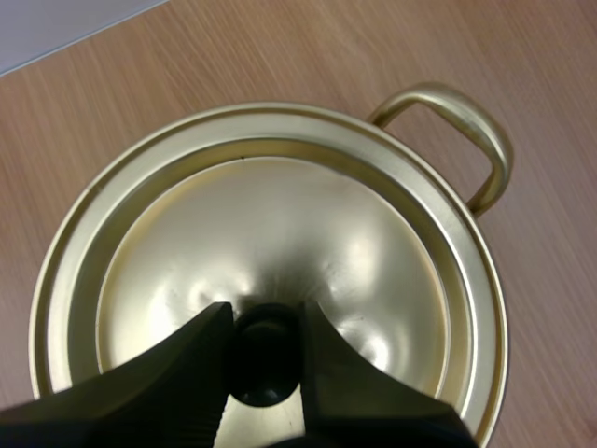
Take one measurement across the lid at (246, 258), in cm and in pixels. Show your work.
True span ≈ 16.8 cm
Edge pixels: (56, 237), (499, 286)
Span in pixels = √((499 - 56)² + (286 - 237)²) = 446 px
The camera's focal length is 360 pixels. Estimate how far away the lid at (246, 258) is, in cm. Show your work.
Depth = focal length × true span / span in pixels = 360 × 16.8 / 446 = 13.6 cm
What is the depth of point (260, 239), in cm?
14.4
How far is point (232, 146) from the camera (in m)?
0.144
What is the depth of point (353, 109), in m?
0.212
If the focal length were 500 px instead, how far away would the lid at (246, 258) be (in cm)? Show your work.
Depth = focal length × true span / span in pixels = 500 × 16.8 / 446 = 18.8 cm
